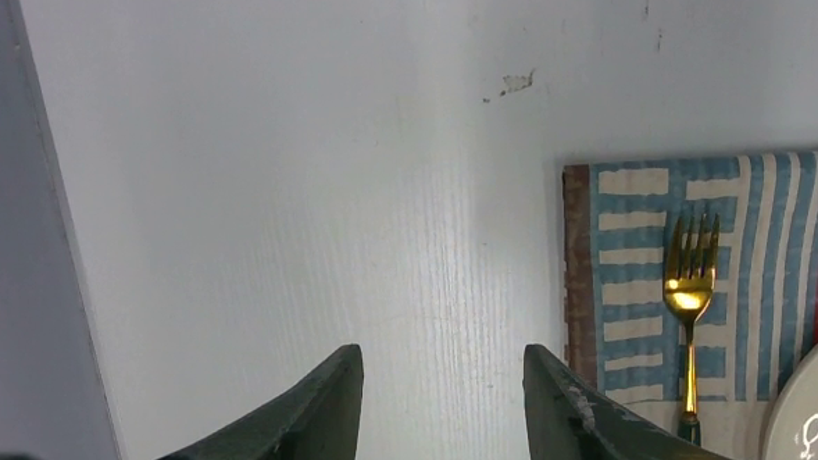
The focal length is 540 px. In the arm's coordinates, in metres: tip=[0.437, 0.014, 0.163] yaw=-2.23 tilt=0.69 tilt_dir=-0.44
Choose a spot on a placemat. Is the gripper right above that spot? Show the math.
Placemat: pixel (803, 214)
Going straight down, the gripper lands at: (492, 264)
Offset right in the picture ≈ 0.147 m
Offset up in the picture ≈ 0.028 m
Picture right, in the arm's axes = (cos(yaw), sin(yaw)) = (cos(-2.23), sin(-2.23)) = (-0.612, -0.790)
Picture up, in the arm's axes = (-sin(yaw), cos(yaw)) = (0.790, -0.612)
Move = offset right · picture right + offset up · picture up = 0.147 · (-0.612, -0.790) + 0.028 · (0.790, -0.612) = (-0.068, -0.133) m
Target = tip + move = (0.437, 0.014) + (-0.068, -0.133) = (0.369, -0.119) m
Distance to move = √((-0.068)² + (-0.133)²) = 0.149 m
Lined up (within 0.02 m)? 0.149 ≥ 0.02, so no
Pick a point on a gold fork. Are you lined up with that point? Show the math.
Gold fork: pixel (688, 284)
Going straight down, the gripper lands at: (492, 264)
Offset right in the picture ≈ 0.098 m
Offset up in the picture ≈ -0.007 m
Picture right, in the arm's axes = (cos(yaw), sin(yaw)) = (cos(-2.23), sin(-2.23)) = (-0.612, -0.790)
Picture up, in the arm's axes = (-sin(yaw), cos(yaw)) = (0.790, -0.612)
Move = offset right · picture right + offset up · picture up = 0.098 · (-0.612, -0.790) + (-0.007) · (0.790, -0.612) = (-0.066, -0.073) m
Target = tip + move = (0.437, 0.014) + (-0.066, -0.073) = (0.371, -0.059) m
Distance to move = √((-0.066)² + (-0.073)²) = 0.098 m
Lined up (within 0.02 m)? 0.098 ≥ 0.02, so no
